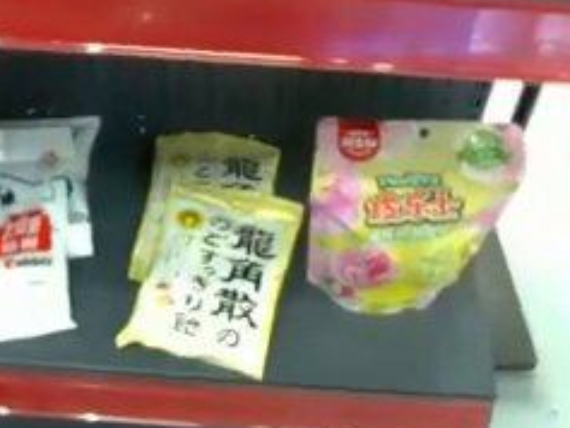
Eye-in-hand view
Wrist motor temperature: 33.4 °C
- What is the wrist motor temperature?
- 33.4 °C
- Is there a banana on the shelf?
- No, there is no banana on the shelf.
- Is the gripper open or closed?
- The gripper isn't visible in this photo, so I can't tell.
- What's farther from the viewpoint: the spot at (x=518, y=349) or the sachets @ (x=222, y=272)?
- The spot at (x=518, y=349)
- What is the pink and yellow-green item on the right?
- It is a packaged pouch with colourful printing on it.
